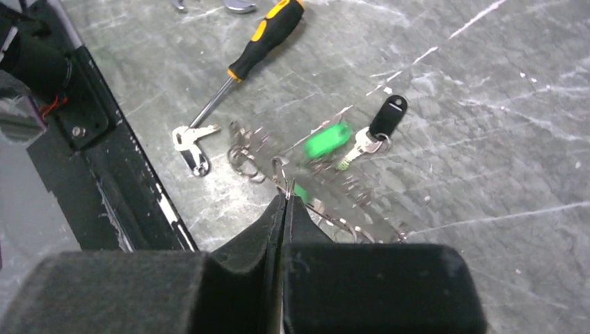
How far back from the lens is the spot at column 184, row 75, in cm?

The spot at column 184, row 75 sits about 34.0 cm away.

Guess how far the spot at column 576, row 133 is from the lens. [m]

It's roughly 0.266 m from the lens.

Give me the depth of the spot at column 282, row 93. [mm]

Estimated at 318 mm.

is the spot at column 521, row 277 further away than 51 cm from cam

No

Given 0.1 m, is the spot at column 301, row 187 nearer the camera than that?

No

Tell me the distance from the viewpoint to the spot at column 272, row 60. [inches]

12.7 in from the camera.

